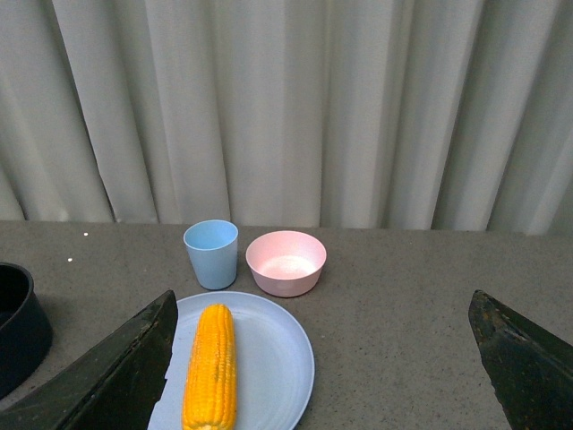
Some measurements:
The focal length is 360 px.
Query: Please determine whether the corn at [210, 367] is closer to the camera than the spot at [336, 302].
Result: Yes
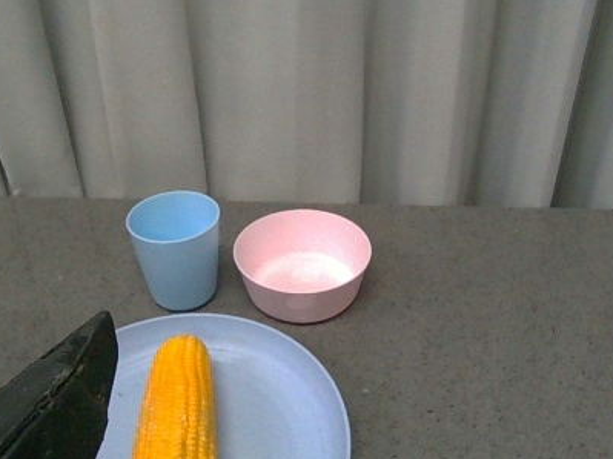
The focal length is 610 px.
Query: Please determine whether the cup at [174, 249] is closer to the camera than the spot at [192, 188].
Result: Yes
